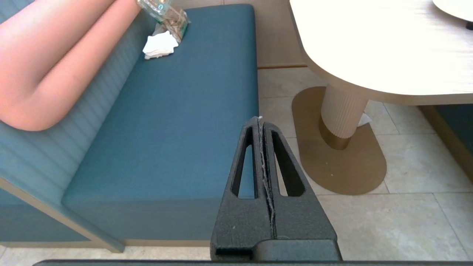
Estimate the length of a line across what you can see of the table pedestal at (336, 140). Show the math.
Actual size: about 39.8 cm
Edges: (299, 147), (373, 134)
Apparent size = sqrt((373 - 299)^2 + (147 - 134)^2) = 75 px
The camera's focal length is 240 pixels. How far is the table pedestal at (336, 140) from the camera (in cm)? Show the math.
Distance from the camera = focal length * actual size / apparent size = 240 * 39.8 / 75 = 127.4 cm
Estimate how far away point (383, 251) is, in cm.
89.2
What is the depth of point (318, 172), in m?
1.12
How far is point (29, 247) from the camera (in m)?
0.97
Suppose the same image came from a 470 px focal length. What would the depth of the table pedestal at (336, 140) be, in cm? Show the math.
Distance from the camera = focal length * actual size / apparent size = 470 * 39.8 / 75 = 249.4 cm
